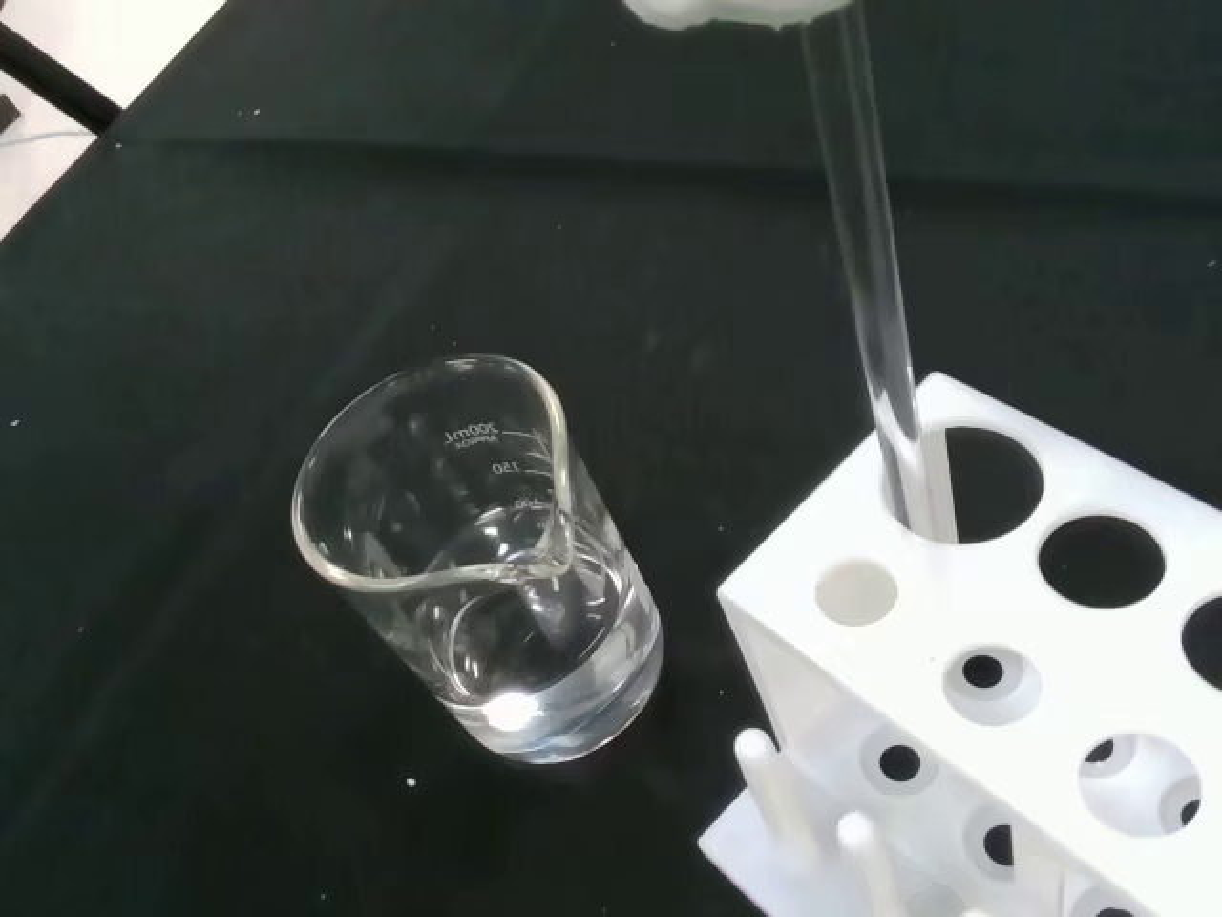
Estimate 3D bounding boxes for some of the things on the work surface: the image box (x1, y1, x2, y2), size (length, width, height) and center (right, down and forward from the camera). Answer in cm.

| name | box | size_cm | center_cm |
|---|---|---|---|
| clear glass beaker | [292, 355, 663, 762] | [6.7, 6.7, 10.1] | [-2.7, 3.1, 30.5] |

